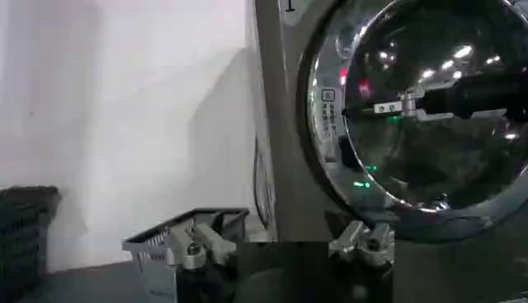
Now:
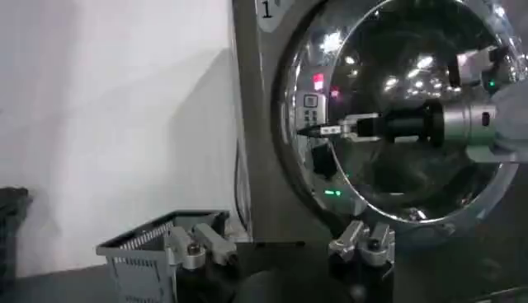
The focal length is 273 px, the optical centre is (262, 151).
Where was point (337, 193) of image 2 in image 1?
[367, 185]
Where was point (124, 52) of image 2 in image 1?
[145, 53]
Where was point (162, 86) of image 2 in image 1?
[182, 86]
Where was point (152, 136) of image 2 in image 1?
[173, 135]
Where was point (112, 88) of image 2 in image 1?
[134, 89]
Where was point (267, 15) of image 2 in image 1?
[290, 8]
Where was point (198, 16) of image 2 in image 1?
[217, 16]
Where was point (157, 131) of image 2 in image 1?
[177, 130]
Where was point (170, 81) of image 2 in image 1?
[190, 81]
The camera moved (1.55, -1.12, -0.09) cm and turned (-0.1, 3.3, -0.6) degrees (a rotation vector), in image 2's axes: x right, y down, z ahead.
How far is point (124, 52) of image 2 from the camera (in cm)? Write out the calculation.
Match in image 1: (145, 53)
Lens distortion: small
Without the rotation = (145, 53) rotated by (0.1, -3.3, 0.6) degrees = (127, 48)
Disparity in y = 48 − 52 = -4 px, too small to triangulate
Depth by eye ≈ 114.5 cm
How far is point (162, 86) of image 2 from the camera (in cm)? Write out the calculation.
Match in image 1: (182, 86)
Lens distortion: small
Without the rotation = (182, 86) rotated by (0.1, -3.3, 0.6) degrees = (165, 83)
Disparity in x = 165 − 162 = 3 px, too small to triangulate
Depth by eye ≈ 114.1 cm
